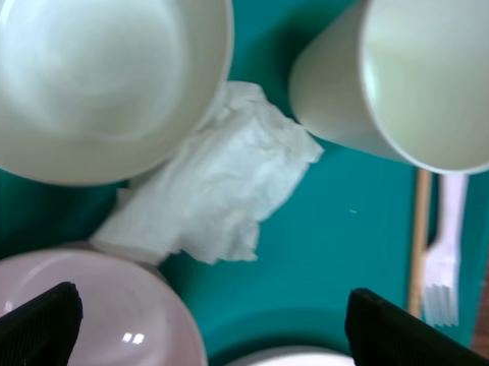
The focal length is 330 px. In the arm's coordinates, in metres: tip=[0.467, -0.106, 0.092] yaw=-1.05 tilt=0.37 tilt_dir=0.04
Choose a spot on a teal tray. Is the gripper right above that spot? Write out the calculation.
Teal tray: at (267, 303)
Going straight down, the gripper lands at: (188, 234)
Error right in the image ≈ 0.051 m
Error up in the image ≈ -0.054 m
Image right, in the arm's axes = (cos(yaw), sin(yaw)) = (cos(-1.05), sin(-1.05)) = (0.498, -0.867)
Image up, in the arm's axes = (-sin(yaw), cos(yaw)) = (0.867, 0.498)
Move = error right × image right + error up × image up = 0.051 × (0.498, -0.867) + (-0.054) × (0.867, 0.498) = (-0.021, -0.071) m
New position = tip + move = (0.467, -0.106) + (-0.021, -0.071) = (0.446, -0.177) m
Length of the move = √((-0.021)² + (-0.071)²) = 0.074 m
Lined up (within 0.02 m)? 0.074 ≥ 0.02, so no
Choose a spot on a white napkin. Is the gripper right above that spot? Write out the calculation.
White napkin: at (195, 208)
Going straight down, the gripper lands at: (188, 234)
Error right in the image ≈ 0.003 m
Error up in the image ≈ 0.013 m
Image right, in the arm's axes = (cos(yaw), sin(yaw)) = (cos(-1.05), sin(-1.05)) = (0.498, -0.867)
Image up, in the arm's axes = (-sin(yaw), cos(yaw)) = (0.867, 0.498)
Move = error right × image right + error up × image up = 0.003 × (0.498, -0.867) + 0.013 × (0.867, 0.498) = (0.013, 0.004) m
New position = tip + move = (0.467, -0.106) + (0.013, 0.004) = (0.480, -0.102) m
Length of the move = √(0.013² + 0.004²) = 0.014 m
Lined up (within 0.02 m)? 0.014 < 0.02, so yes
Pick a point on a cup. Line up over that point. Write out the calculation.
Cup: at (414, 86)
Going straight down, the gripper lands at: (188, 234)
Error right in the image ≈ 0.110 m
Error up in the image ≈ 0.074 m
Image right, in the arm's axes = (cos(yaw), sin(yaw)) = (cos(-1.05), sin(-1.05)) = (0.498, -0.867)
Image up, in the arm's axes = (-sin(yaw), cos(yaw)) = (0.867, 0.498)
Move = error right × image right + error up × image up = 0.110 × (0.498, -0.867) + 0.074 × (0.867, 0.498) = (0.119, -0.059) m
New position = tip + move = (0.467, -0.106) + (0.119, -0.059) = (0.586, -0.165) m
Length of the move = √(0.119² + (-0.059)²) = 0.133 m
Lined up before the move (within 0.02 m)? 0.133 ≥ 0.02, so no
